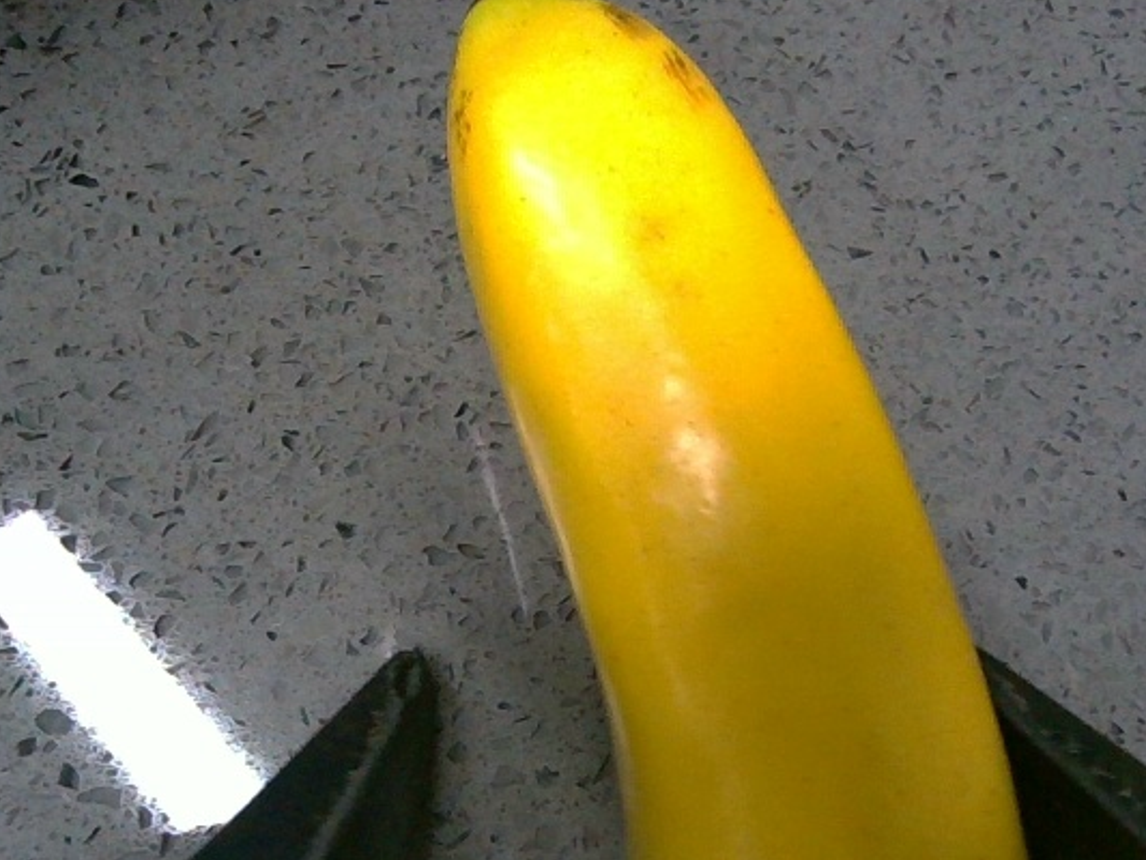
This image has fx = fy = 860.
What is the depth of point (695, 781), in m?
0.074
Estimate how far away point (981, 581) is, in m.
0.122
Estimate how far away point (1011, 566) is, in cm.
12.4
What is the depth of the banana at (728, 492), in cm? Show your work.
Real size ≈ 3.4 cm
Endpoints: (554, 532), (900, 454)
Size in the image = sqrt((900 - 554)^2 + (532 - 454)^2) = 355 px
Depth = focal length * real size / size in the image = 860 * 3.4 / 355 = 8.2 cm
